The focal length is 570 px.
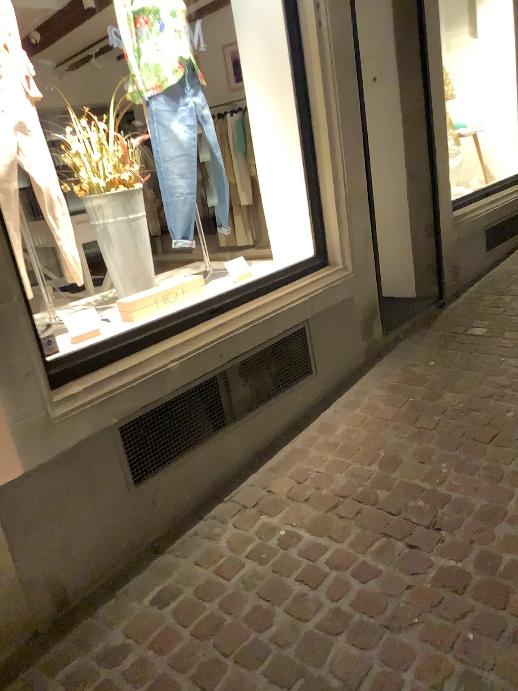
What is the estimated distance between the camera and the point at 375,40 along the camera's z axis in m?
3.48

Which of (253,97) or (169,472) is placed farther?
(253,97)

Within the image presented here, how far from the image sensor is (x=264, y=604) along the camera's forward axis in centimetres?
174

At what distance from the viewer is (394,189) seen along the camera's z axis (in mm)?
3777

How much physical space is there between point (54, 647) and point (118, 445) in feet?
2.10

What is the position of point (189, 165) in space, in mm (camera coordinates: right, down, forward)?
(-340, -854, 2826)

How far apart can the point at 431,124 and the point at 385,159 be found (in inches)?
13.6

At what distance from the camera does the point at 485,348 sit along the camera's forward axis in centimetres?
299

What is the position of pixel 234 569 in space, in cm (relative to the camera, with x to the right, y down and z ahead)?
(-8, 77, 190)

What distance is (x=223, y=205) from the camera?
10.1 ft

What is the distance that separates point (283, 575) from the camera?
184 cm

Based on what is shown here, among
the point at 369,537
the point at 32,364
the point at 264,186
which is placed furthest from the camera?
the point at 264,186

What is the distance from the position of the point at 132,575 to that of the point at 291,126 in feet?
7.18

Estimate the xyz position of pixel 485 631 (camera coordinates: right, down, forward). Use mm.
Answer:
(600, 772, 1508)

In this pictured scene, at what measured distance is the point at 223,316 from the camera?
2.44 m

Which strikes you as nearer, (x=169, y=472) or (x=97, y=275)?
(x=169, y=472)

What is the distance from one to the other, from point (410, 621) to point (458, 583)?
0.20 meters

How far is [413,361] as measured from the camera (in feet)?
9.94

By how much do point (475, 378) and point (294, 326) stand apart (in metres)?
0.90

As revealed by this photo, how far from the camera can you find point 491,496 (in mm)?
1973

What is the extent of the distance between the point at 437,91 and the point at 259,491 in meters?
2.69

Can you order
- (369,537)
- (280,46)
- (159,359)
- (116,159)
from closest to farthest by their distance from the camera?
(369,537) → (159,359) → (116,159) → (280,46)

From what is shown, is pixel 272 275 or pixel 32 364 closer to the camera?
pixel 32 364
